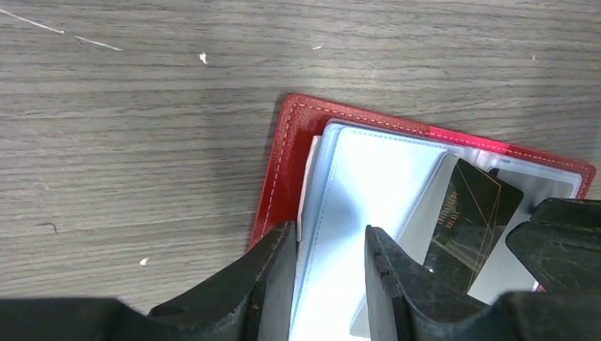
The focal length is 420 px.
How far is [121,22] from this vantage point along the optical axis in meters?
0.124

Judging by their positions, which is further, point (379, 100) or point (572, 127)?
point (572, 127)

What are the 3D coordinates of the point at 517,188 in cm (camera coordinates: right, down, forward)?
(9.6, 0.8, 17.7)

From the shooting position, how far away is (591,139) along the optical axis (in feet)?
0.613

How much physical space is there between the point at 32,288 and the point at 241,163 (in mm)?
79

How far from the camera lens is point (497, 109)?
0.548 feet

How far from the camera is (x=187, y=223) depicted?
0.149 m

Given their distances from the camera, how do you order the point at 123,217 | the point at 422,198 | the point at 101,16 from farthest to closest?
the point at 422,198, the point at 123,217, the point at 101,16

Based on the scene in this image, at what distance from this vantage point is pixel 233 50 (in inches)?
5.26

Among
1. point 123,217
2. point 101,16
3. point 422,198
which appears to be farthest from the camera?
point 422,198

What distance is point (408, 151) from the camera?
0.157m

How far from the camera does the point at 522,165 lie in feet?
0.577

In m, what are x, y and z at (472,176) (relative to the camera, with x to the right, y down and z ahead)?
(0.071, 0.003, 0.166)

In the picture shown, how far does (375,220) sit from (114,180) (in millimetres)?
94

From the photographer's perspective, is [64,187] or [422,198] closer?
[64,187]

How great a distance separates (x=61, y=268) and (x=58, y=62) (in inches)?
2.62

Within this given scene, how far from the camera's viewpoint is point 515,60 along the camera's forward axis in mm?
161

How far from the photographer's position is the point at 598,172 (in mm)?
196

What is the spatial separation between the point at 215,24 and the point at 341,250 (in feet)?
0.304

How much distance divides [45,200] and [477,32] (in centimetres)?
15.8

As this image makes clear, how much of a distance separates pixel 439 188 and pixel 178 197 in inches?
3.92

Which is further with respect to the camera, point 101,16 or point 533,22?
point 533,22

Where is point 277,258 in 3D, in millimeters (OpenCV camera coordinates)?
(-6, 23, 110)
